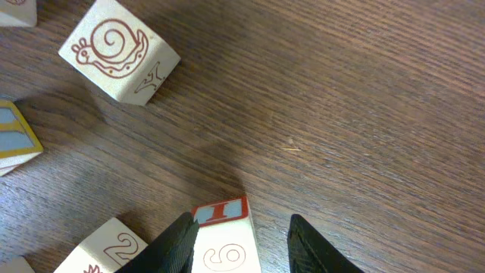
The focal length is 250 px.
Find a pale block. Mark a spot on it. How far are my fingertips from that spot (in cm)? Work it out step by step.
Where the fingertips would meet: pixel (239, 226), depth ≈ 9.5 cm
Pale block: pixel (114, 48), depth ≈ 9.6 cm
Forward = object depth − fingertip depth = 9.6 − 9.5 = 0.1 cm
Right of the fingertips ≈ -4.9 cm
Down from the fingertips ≈ -6.9 cm
Distance = √(forward² + right² + down²) = √(0.1² + (-4.9)² + (-6.9)²) = 8.5 cm
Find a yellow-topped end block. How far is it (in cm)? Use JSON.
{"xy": [20, 147], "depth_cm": 11.5}
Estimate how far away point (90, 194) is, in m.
0.131
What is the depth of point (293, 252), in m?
0.086
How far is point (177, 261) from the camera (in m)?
0.072
